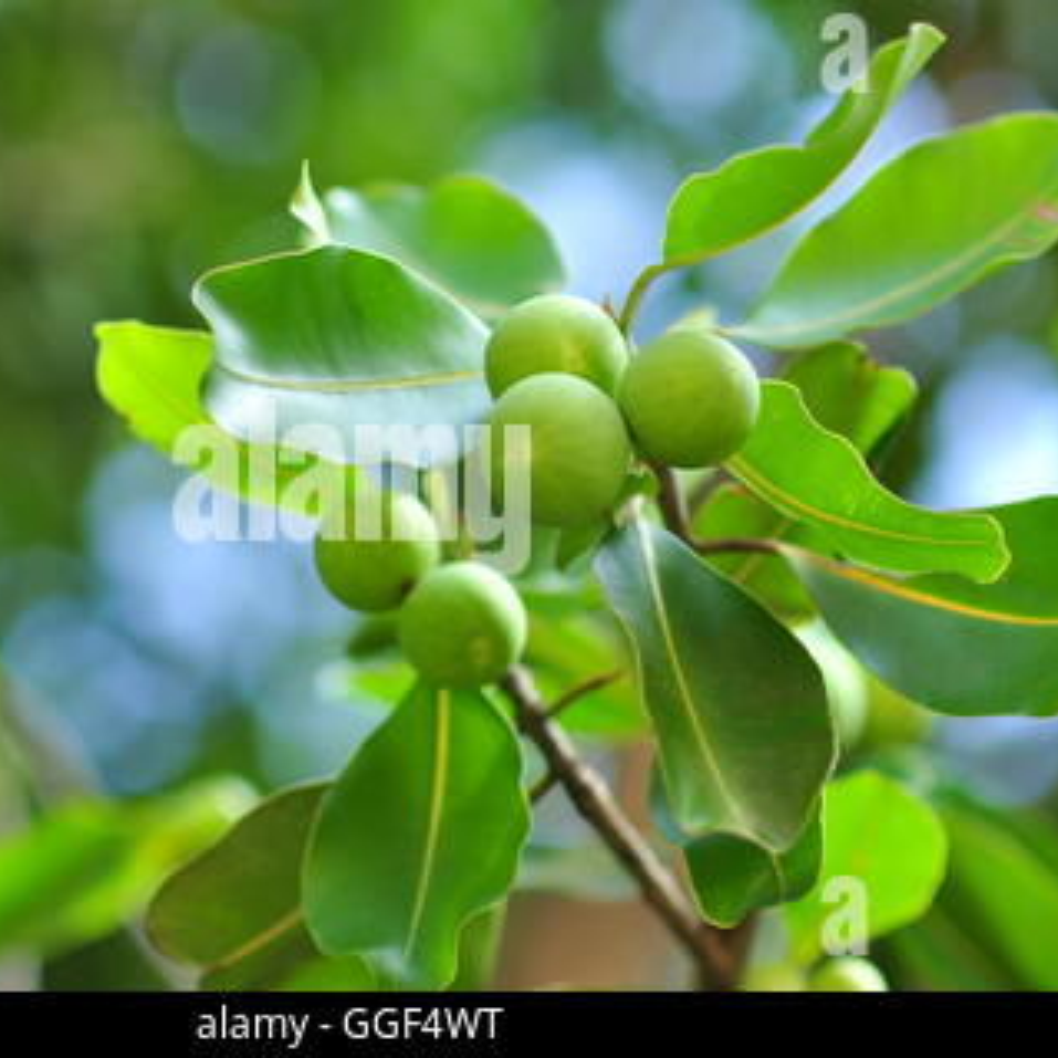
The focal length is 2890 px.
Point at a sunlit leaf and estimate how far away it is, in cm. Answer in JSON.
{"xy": [64, 873], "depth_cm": 90.5}
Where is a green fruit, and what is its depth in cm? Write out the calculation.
Pixel: (562, 449)
Edges: (522, 383), (601, 515)
Size in pixels = √((601 − 522)² + (515 − 383)²) = 154 px
True size ≈ 3.2 cm
Distance from the camera = focal length × true size / size in pixels = 2890 × 3.2 / 154 = 60.1 cm
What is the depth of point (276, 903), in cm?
68.8
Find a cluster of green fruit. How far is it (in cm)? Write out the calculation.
Pixel: (558, 469)
Edges: (369, 611), (701, 330)
Size in pixels = √((701 − 369)² + (611 − 330)²) = 435 px
True size ≈ 9.3 cm
Distance from the camera = focal length × true size / size in pixels = 2890 × 9.3 / 435 = 61.8 cm
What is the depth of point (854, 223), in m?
0.696
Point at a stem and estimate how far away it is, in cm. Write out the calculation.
Pixel: (621, 837)
Edges: (505, 678), (731, 986)
Size in pixels = √((731 − 505)² + (986 − 678)²) = 382 px
True size ≈ 8.8 cm
Distance from the camera = focal length × true size / size in pixels = 2890 × 8.8 / 382 = 66.6 cm
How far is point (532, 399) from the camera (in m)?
0.599
